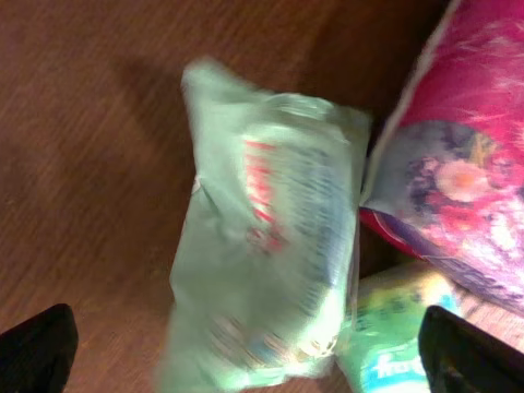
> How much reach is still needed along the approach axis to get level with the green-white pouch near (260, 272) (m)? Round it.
0.05 metres
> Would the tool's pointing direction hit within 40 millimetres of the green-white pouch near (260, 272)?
yes
